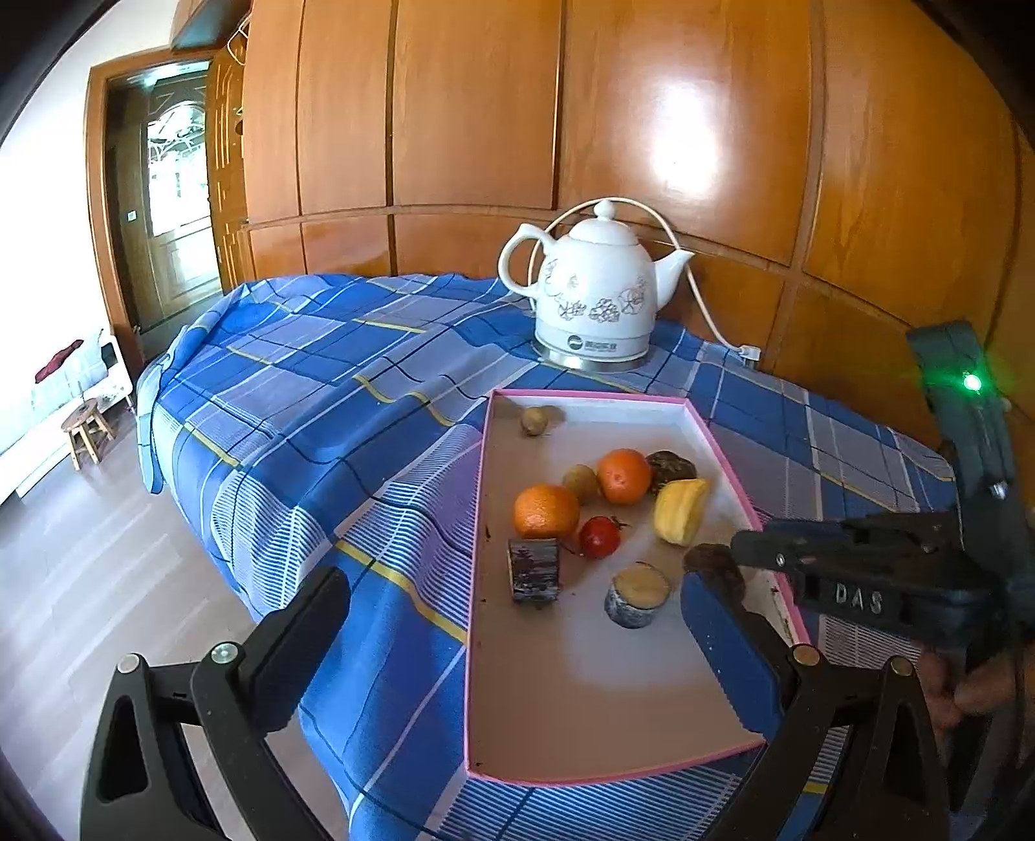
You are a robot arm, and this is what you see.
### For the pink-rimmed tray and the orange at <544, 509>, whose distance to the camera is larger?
The orange.

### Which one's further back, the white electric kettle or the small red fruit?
The white electric kettle.

